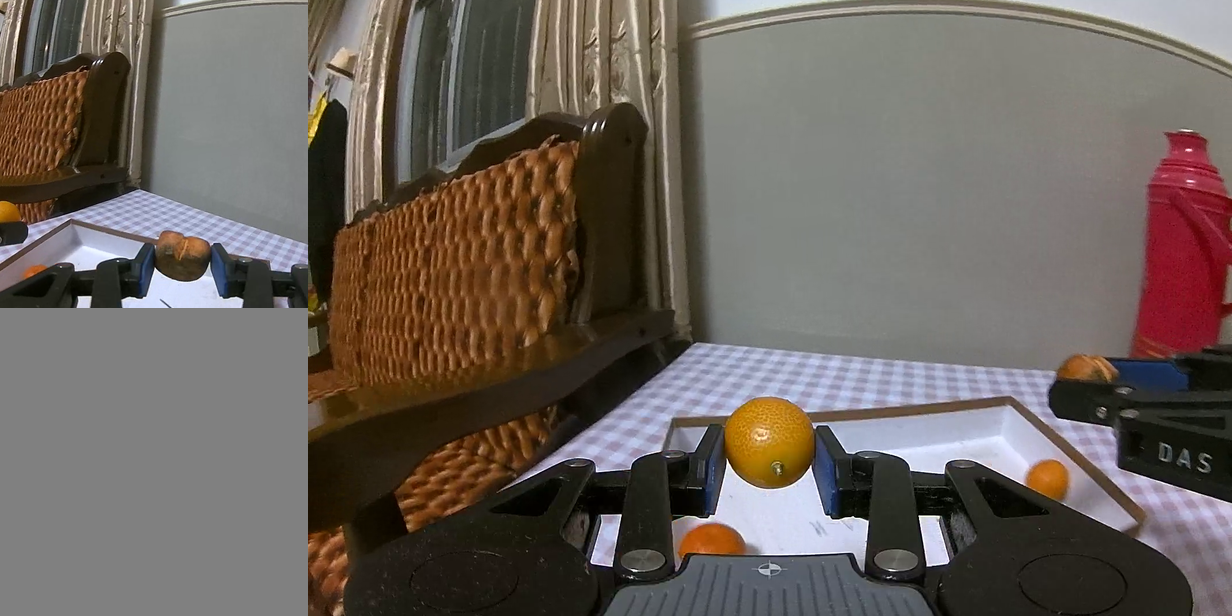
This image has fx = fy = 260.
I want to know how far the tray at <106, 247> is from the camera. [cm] The depth is 40.0cm.
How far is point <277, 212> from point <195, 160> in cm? It's about 25.4cm.
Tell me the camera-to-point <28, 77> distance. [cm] It's about 116.5cm away.
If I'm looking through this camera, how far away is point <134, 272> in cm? The camera is 9.7cm from point <134, 272>.
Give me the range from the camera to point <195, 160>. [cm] Roughly 68.3cm.
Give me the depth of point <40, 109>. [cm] 86.8cm.
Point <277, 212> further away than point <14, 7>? no
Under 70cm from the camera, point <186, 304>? yes
